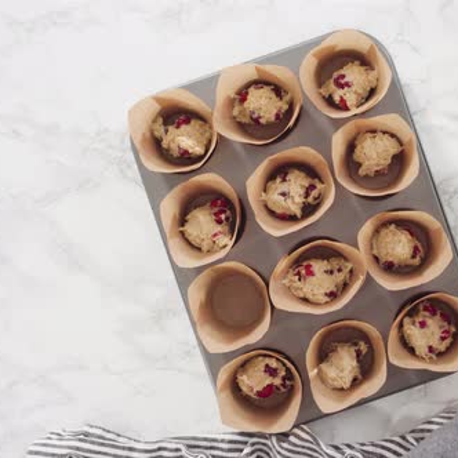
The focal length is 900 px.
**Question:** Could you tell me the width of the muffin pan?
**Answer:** approximately 29.0 cm

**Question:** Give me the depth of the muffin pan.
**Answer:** approximately 95.5 cm

